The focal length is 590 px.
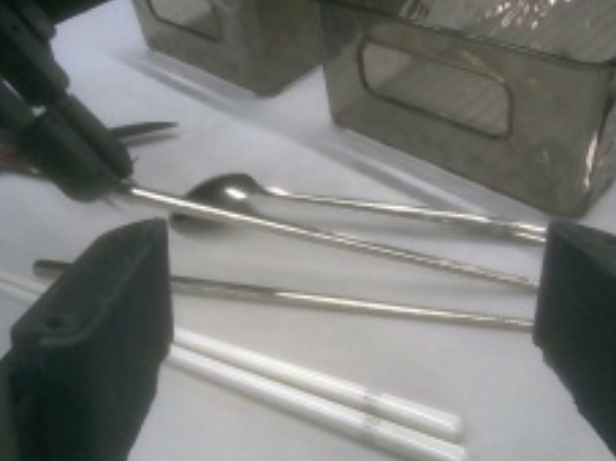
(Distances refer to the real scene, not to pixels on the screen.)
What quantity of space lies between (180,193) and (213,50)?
122mm

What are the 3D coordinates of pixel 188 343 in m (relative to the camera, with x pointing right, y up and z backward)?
(-0.049, -0.046, -0.241)

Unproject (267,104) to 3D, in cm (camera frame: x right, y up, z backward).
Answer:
(-2.6, 8.0, -37.0)

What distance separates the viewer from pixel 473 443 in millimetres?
194

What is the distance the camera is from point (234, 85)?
394mm

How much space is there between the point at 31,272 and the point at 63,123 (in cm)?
9.3

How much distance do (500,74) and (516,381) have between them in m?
0.117

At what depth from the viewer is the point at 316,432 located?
8.07 inches

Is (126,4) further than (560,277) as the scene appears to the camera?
Yes

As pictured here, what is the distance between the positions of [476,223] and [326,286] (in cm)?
7.2

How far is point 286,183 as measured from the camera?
1.015 feet

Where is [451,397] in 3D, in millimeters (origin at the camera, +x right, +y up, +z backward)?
(50, -58, -207)

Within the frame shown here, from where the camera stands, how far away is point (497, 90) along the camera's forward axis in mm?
258

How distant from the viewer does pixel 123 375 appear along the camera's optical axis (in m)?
0.078

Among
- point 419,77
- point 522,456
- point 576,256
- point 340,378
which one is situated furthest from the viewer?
point 419,77

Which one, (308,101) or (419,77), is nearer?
(419,77)

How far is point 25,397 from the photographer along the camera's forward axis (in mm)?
68

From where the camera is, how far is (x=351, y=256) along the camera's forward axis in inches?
10.38

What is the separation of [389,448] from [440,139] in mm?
149

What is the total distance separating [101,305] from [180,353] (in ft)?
0.559

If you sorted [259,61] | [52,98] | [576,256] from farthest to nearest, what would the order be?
[259,61] > [52,98] > [576,256]

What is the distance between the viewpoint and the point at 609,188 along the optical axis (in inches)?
10.63
